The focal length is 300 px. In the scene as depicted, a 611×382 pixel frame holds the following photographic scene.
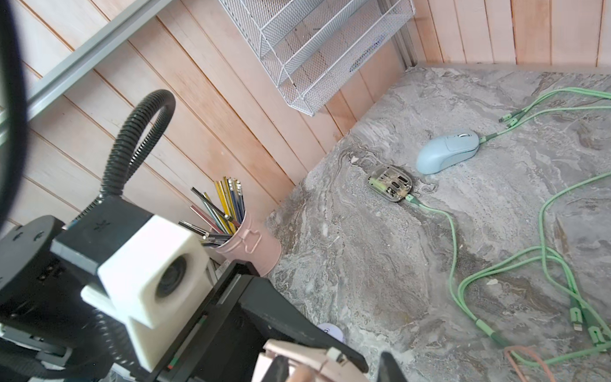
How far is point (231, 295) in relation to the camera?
7.11 inches

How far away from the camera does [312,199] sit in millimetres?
674

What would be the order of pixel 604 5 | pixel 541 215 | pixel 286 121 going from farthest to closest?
pixel 286 121
pixel 604 5
pixel 541 215

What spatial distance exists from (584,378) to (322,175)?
550mm

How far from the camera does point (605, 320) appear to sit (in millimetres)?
263

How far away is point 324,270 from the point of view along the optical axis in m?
0.524

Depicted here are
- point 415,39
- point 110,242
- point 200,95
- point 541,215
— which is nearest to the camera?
point 110,242

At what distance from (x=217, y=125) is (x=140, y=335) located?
1.869 ft

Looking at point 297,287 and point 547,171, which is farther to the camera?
point 297,287

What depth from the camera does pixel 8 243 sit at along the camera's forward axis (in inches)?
7.68

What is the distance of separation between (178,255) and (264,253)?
482 millimetres

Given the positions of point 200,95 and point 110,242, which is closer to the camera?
point 110,242

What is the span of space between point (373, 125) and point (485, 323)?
0.499m

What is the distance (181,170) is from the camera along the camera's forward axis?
667 mm

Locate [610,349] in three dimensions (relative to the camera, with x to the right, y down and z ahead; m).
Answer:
(0.293, 0.142, 0.250)

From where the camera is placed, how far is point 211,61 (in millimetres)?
624

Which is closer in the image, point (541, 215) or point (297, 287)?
point (541, 215)

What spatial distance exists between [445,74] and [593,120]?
13.23 inches

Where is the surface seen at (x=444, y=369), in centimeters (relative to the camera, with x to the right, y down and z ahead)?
(16.2, 19.4, 32.1)

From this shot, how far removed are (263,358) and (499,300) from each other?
1.084 feet

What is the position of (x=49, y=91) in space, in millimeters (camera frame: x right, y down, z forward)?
(-409, -148, 530)

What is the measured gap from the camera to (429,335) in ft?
1.160

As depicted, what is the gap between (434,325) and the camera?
1.173ft
